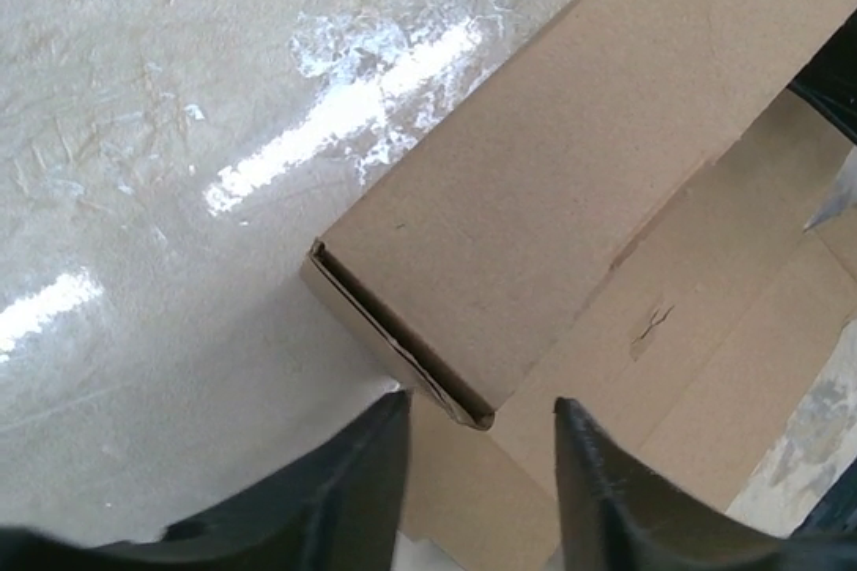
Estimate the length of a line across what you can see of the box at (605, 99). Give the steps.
Physical span: about 4.4 cm
Opposite edges: (536, 38), (690, 174)
Span in pixels = sqrt((690 - 536)^2 + (174 - 38)^2) = 205 px
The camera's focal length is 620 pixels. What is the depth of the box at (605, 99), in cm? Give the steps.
Distance = focal length * physical span / span in pixels = 620 * 4.4 / 205 = 13.3 cm
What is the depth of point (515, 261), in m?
0.123
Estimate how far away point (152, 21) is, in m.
0.177
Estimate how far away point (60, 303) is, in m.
0.173
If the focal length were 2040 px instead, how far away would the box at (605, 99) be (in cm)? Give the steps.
Distance = focal length * physical span / span in pixels = 2040 * 4.4 / 205 = 43.8 cm
